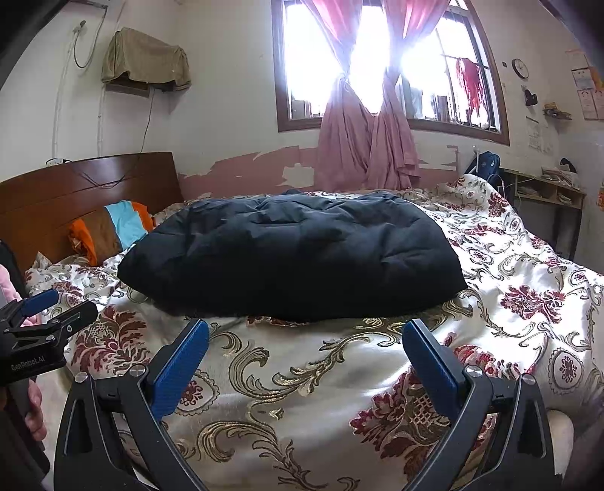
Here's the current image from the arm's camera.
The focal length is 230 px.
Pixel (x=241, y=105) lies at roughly 1379 mm from the camera.
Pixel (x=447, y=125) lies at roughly 1173 mm from the camera.
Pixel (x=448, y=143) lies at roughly 1207 mm from the camera.
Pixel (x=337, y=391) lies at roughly 179 mm from the camera.
